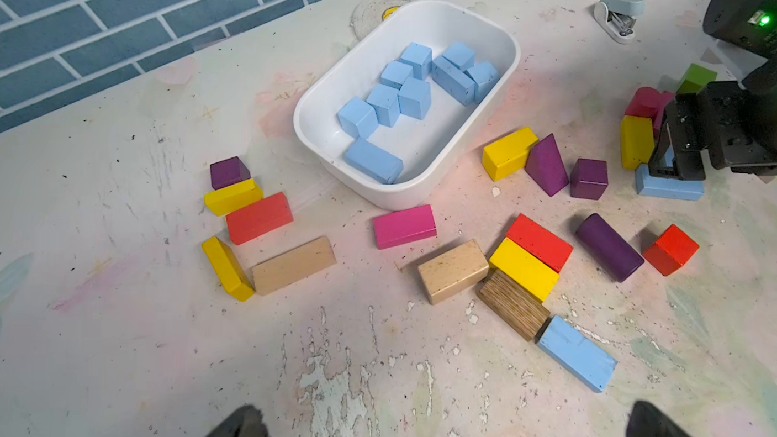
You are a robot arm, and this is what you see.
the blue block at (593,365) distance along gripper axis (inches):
6.0
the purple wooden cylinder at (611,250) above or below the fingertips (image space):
above
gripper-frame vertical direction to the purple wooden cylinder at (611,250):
down
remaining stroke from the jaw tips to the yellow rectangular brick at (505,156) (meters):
0.300
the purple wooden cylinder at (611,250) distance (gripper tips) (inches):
11.3
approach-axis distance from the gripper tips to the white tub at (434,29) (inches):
16.8
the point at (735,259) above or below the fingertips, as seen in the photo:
above
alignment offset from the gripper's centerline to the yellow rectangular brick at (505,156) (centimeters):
6.4 to the right and 5.1 down
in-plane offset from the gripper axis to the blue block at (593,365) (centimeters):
12.4 to the right and 16.6 down
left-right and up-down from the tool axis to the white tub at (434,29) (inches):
0.4 to the left and 2.1 up
